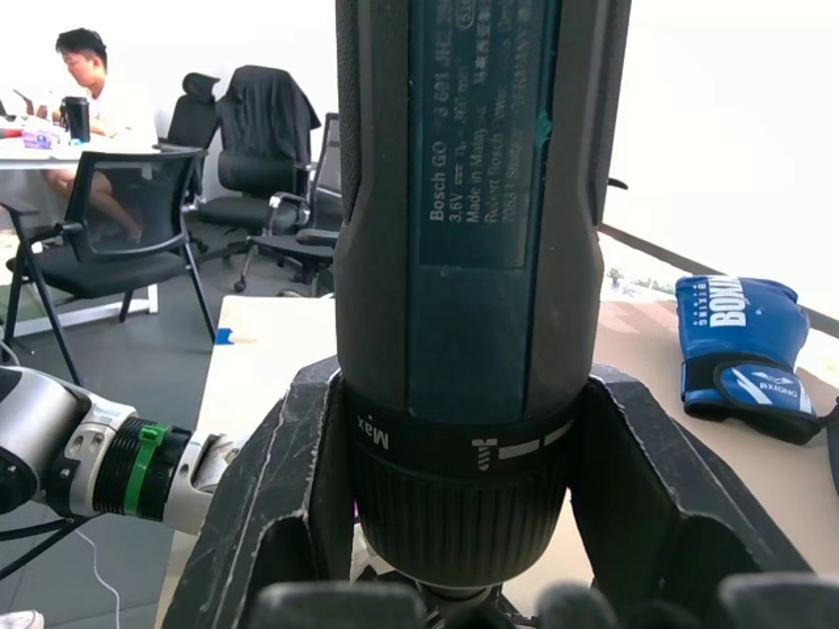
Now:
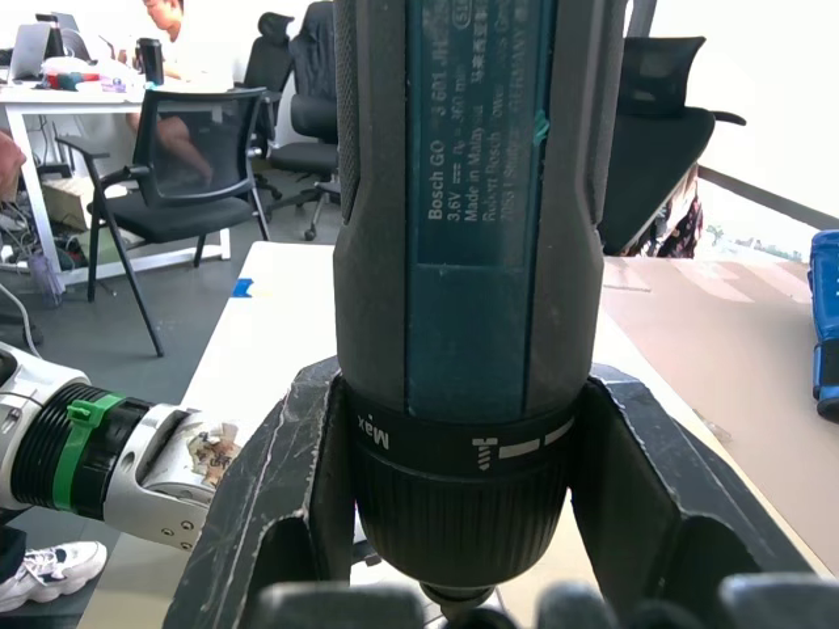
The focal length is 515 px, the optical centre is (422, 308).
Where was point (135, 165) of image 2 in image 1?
[68, 222]
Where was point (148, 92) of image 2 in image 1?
[84, 152]
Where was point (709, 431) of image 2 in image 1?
hidden
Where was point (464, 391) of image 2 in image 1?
moved
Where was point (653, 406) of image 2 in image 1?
on the gripper
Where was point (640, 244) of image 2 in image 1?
hidden
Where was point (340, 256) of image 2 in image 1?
on the gripper
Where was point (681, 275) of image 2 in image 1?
hidden
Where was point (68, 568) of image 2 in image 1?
out of view
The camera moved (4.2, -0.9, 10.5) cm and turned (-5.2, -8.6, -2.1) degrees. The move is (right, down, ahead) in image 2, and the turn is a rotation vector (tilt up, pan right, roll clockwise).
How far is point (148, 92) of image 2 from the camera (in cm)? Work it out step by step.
Match in image 1: (84, 152)
Lens distortion: small
With the camera's turn undone = (84, 152) rotated by (5.2, 8.6, 2.1) degrees = (183, 104)
Parallax in x = 183 − 148 = 35 px
Pixels from centre = 183 − 422 = -239 px
Depth = (focal length × move right − pixels from centre × move ahead) ÷ parallax = (515 × 4.2 − (-239) × 10.5) ÷ 35 = (2163 − (-2509.5)) ÷ 35 = 4672.5 ÷ 35 = 133.5 cm
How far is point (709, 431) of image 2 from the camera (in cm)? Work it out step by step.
Match in image 1: hidden, so can't triangulate
Estimated depth ≈ 39.1 cm
